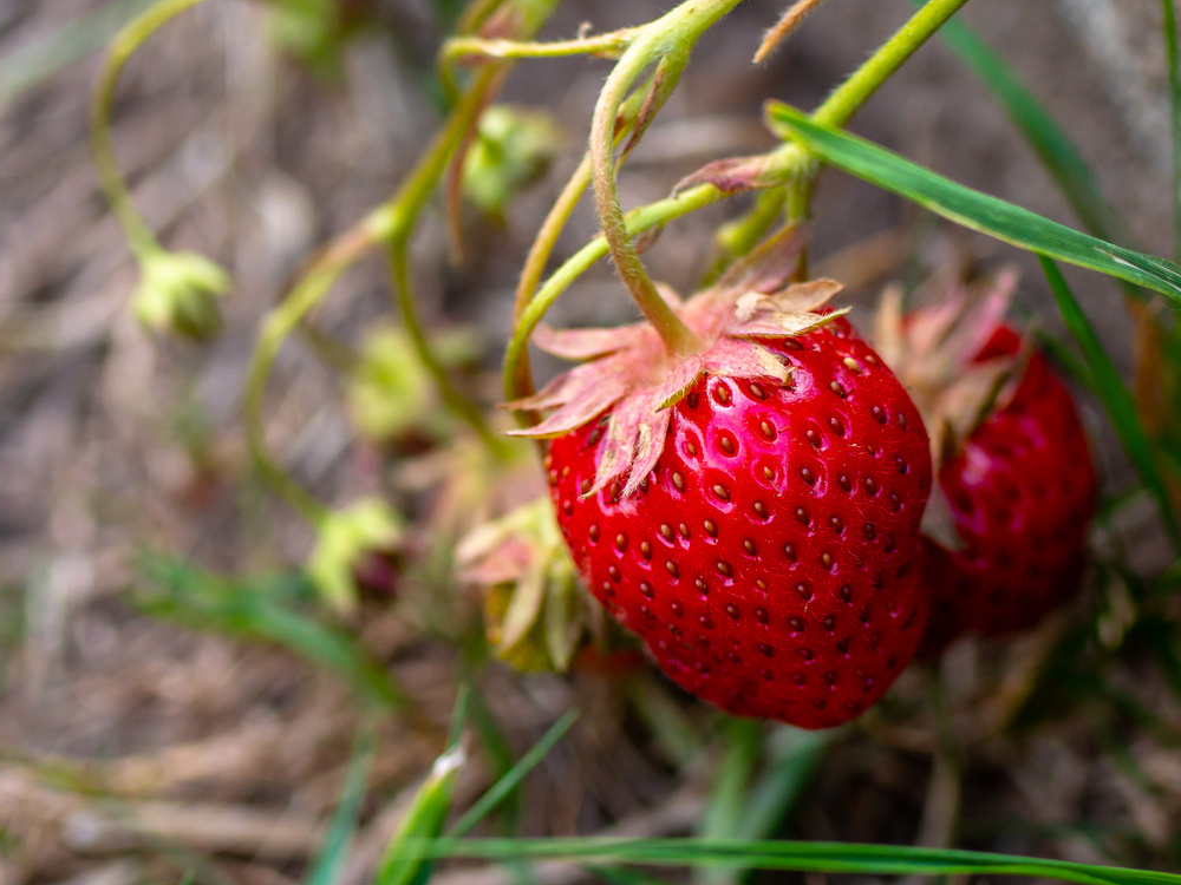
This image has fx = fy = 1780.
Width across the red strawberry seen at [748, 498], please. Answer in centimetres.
2.5 cm

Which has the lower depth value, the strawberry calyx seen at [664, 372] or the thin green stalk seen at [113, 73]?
the strawberry calyx

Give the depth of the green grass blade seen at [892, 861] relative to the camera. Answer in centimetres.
12.0 cm

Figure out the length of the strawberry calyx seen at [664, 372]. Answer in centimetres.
2.5 cm

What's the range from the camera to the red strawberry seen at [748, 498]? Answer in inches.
4.6 in

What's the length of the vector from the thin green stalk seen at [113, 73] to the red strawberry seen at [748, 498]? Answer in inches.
3.0 in

